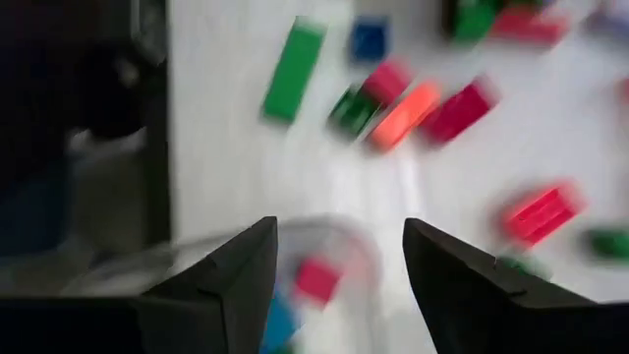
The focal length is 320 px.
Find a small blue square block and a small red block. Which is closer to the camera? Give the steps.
Small blue square block: pixel (368, 42), depth ≈ 28.2 cm
Small red block: pixel (317, 278), depth ≈ 24.8 cm
Comparison: 24.8 < 28.2
Answer: small red block
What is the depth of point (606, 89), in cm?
31.5
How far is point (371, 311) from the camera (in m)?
0.276
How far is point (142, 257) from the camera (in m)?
0.267
